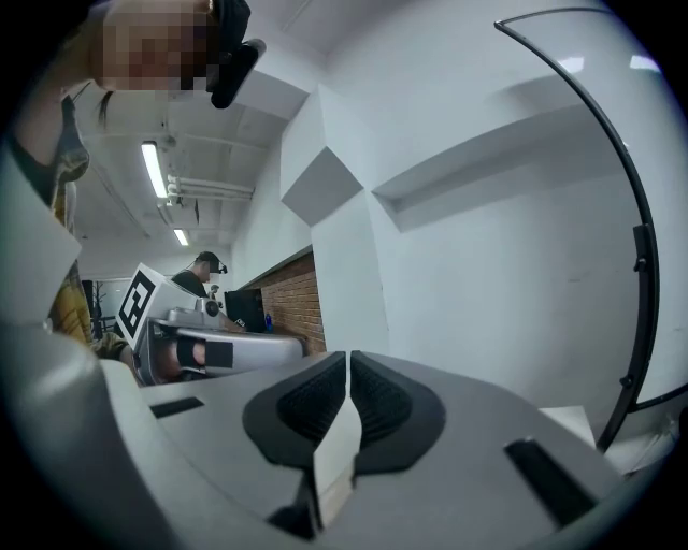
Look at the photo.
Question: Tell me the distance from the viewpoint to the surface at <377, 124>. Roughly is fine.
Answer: Roughly 54cm

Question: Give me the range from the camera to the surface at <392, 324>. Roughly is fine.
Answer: Roughly 54cm

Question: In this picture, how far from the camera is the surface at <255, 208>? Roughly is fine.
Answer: Roughly 218cm

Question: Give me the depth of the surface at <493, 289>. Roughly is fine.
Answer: Roughly 42cm

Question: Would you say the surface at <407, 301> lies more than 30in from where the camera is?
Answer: No

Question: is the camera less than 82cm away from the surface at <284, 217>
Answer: No

